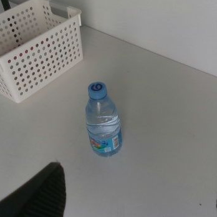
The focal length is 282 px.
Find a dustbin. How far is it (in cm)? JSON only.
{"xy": [21, 47], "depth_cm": 60.4}
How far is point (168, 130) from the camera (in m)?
0.617
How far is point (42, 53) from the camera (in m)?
0.668
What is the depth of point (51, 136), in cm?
62.3
